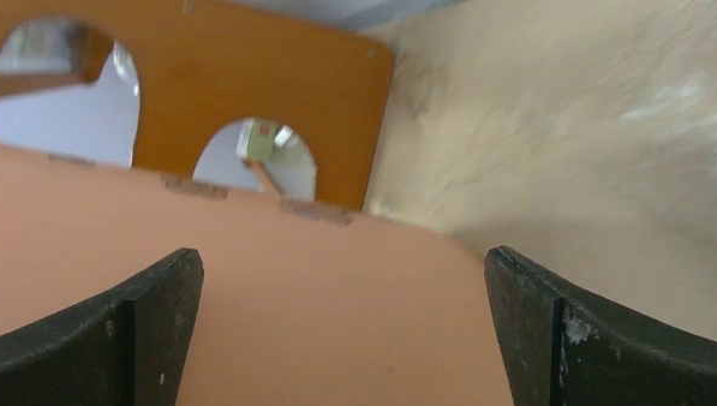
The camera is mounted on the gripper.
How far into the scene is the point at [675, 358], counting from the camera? Seen from the camera, the point at [675, 358] lies at a depth of 7.0 cm.
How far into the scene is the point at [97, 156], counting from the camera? Seen from the camera, the point at [97, 156] lies at a depth of 83.4 cm.
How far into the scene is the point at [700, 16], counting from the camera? Seen from the camera, the point at [700, 16] lies at a depth of 16.2 cm.
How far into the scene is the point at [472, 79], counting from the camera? Seen from the camera, the point at [472, 79] lies at a depth of 28.5 cm.
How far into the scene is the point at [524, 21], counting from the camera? Seen from the camera, the point at [524, 21] lies at a depth of 24.8 cm.
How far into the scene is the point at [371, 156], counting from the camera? Seen from the camera, the point at [371, 156] lies at a depth of 40.8 cm.
